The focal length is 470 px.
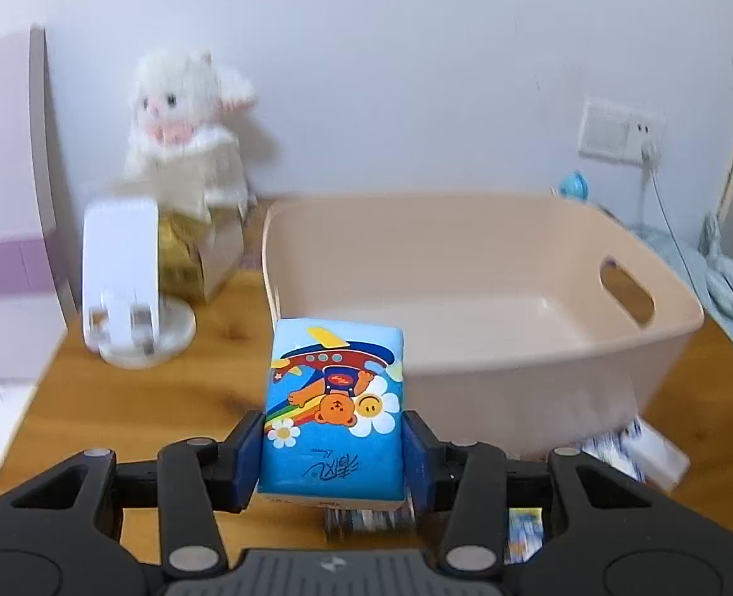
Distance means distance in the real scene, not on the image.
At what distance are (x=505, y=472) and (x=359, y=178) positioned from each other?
0.60 metres

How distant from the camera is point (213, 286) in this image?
1.469 feet

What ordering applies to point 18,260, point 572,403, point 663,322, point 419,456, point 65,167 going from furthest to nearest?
1. point 65,167
2. point 18,260
3. point 663,322
4. point 572,403
5. point 419,456

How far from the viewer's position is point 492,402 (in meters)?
0.24

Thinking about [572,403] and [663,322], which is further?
[663,322]

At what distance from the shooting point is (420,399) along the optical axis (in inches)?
8.84

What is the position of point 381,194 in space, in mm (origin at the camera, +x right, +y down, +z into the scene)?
(12, -83, 375)

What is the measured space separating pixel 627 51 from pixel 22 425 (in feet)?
2.87

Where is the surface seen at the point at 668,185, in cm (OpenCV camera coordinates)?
(54.9, -20.4, 71.3)

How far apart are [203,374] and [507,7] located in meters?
0.58

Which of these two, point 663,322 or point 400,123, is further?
point 400,123

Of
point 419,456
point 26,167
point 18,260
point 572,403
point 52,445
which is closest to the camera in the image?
point 419,456

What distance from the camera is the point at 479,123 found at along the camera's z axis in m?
0.63

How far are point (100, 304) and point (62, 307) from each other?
346 mm

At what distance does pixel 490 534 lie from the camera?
66mm

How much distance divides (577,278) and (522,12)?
1.276 feet

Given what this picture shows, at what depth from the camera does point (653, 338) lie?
0.784 ft

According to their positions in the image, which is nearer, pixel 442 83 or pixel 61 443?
pixel 61 443

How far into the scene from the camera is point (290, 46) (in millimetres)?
539

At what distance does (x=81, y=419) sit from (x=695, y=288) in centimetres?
81.2

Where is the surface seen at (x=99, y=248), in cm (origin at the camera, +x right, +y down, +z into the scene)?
(-21.1, -4.1, 33.2)

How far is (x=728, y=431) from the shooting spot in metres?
0.33

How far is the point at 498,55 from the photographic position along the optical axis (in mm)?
572
